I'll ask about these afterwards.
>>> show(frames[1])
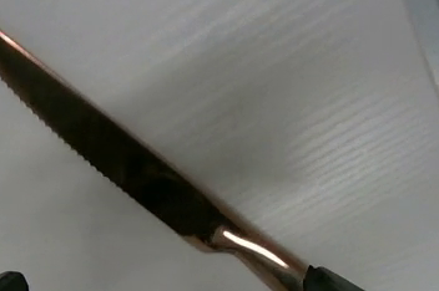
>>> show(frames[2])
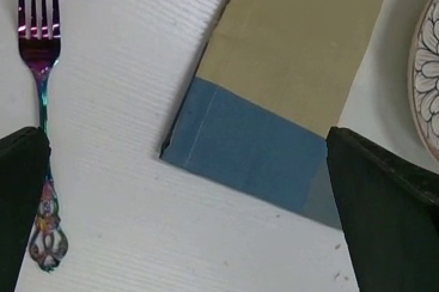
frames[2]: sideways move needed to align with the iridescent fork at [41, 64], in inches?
3.9 inches to the left
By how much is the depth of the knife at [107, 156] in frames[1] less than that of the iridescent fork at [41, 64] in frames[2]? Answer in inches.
4.8 inches
